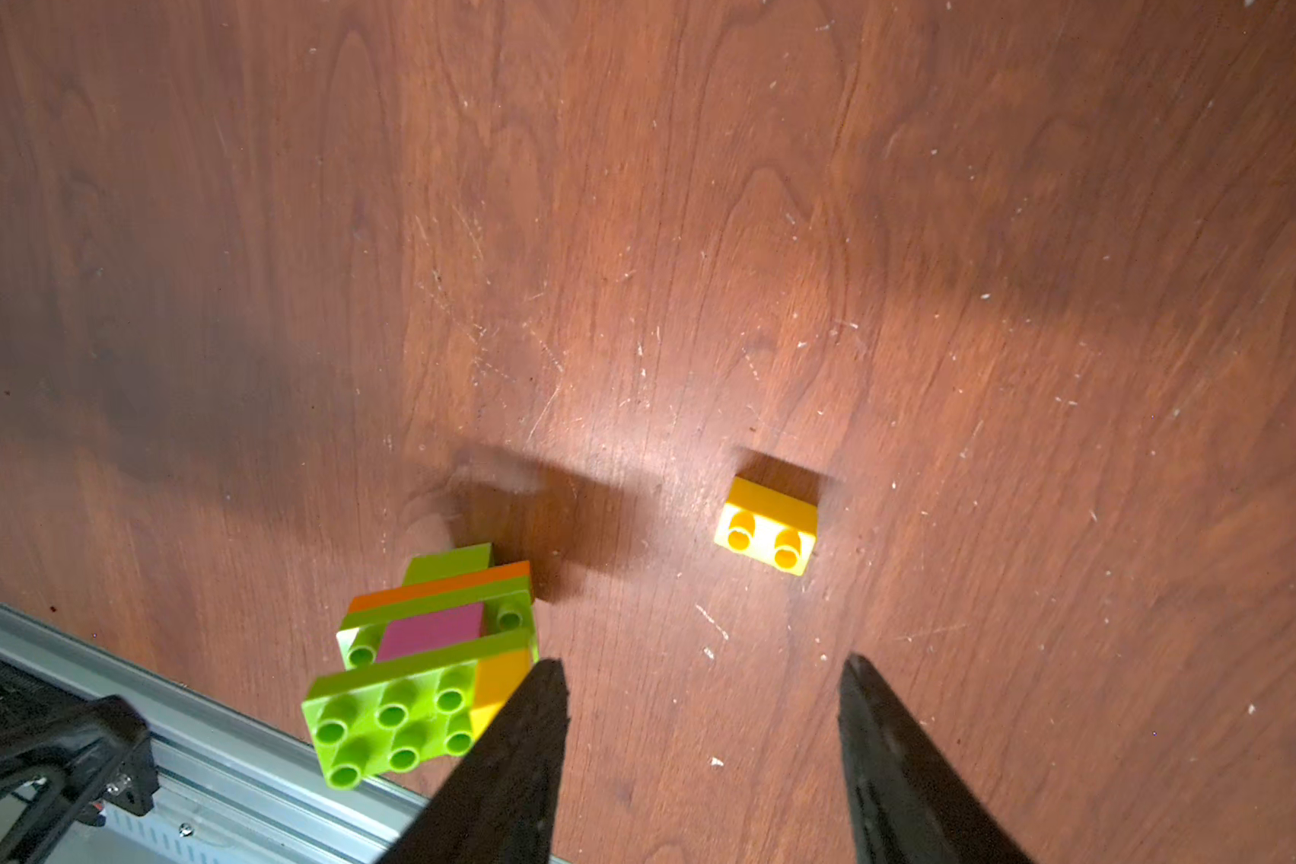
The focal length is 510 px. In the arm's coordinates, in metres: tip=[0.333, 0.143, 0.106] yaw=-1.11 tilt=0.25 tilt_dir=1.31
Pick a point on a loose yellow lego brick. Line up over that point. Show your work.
Loose yellow lego brick: at (766, 536)
Where the gripper would land: (761, 466)
Offset right in the picture ≈ 0.004 m
Offset up in the picture ≈ -0.014 m
Picture right, in the arm's axes = (cos(yaw), sin(yaw)) = (cos(-1.11), sin(-1.11)) = (0.445, -0.896)
Picture up, in the arm's axes = (-sin(yaw), cos(yaw)) = (0.896, 0.445)
Move = offset right * picture right + offset up * picture up = 0.004 * (0.445, -0.896) + (-0.014) * (0.896, 0.445) = (-0.011, -0.010) m
Goal = tip + move = (0.333, 0.143) + (-0.011, -0.010) = (0.322, 0.133) m
Distance to move = sqrt((-0.011)^2 + (-0.010)^2) = 0.015 m
Lined up already (within 0.02 m)? 0.015 < 0.02, so yes
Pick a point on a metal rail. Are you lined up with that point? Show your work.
Metal rail: at (237, 780)
Where the gripper would land: (761, 466)
Offset right in the picture ≈ -0.333 m
Offset up in the picture ≈ -0.243 m
Picture right, in the arm's axes = (cos(yaw), sin(yaw)) = (cos(-1.11), sin(-1.11)) = (0.445, -0.896)
Picture up, in the arm's axes = (-sin(yaw), cos(yaw)) = (0.896, 0.445)
Move = offset right * picture right + offset up * picture up = -0.333 * (0.445, -0.896) + (-0.243) * (0.896, 0.445) = (-0.366, 0.190) m
Goal = tip + move = (0.333, 0.143) + (-0.366, 0.190) = (-0.033, 0.333) m
Distance to move = sqrt((-0.366)^2 + 0.190^2) = 0.412 m
Lined up (within 0.02 m)? 0.412 >= 0.02, so no
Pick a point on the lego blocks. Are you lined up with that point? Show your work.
Lego blocks: at (418, 661)
Where the gripper would land: (761, 466)
Offset right in the picture ≈ -0.103 m
Offset up in the picture ≈ -0.048 m
Picture right, in the arm's axes = (cos(yaw), sin(yaw)) = (cos(-1.11), sin(-1.11)) = (0.445, -0.896)
Picture up, in the arm's axes = (-sin(yaw), cos(yaw)) = (0.896, 0.445)
Move = offset right * picture right + offset up * picture up = -0.103 * (0.445, -0.896) + (-0.048) * (0.896, 0.445) = (-0.089, 0.071) m
Goal = tip + move = (0.333, 0.143) + (-0.089, 0.071) = (0.244, 0.214) m
Distance to move = sqrt((-0.089)^2 + 0.071^2) = 0.114 m
Lined up (within 0.02 m)? 0.114 >= 0.02, so no
